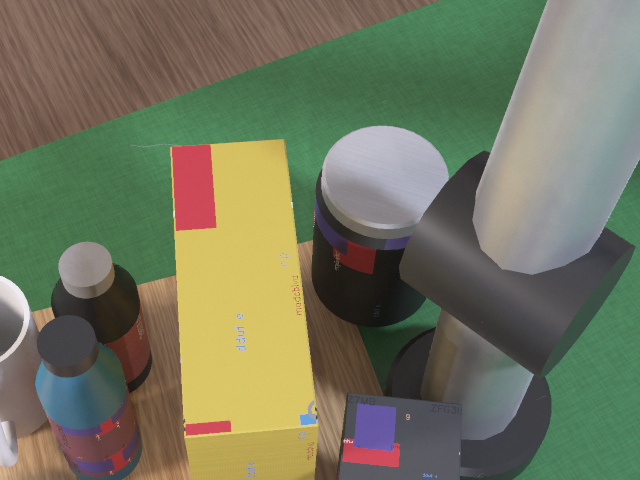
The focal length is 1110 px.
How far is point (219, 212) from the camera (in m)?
0.561
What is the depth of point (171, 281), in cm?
76.8
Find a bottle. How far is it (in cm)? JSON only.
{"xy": [105, 306], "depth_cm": 63.8}
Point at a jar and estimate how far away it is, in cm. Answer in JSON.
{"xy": [371, 222], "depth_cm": 65.0}
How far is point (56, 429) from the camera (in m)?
0.626
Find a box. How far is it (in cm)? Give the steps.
Position in the image: (241, 315)
Edge pixels: (178, 315), (304, 308)
Size in the image = √((304 − 178)² + (315 − 308)²) = 126 px
Actual size ≈ 6.1 cm
Distance from the camera = focal length × actual size / size in the image = 1110 × 6.1 / 126 = 53.7 cm
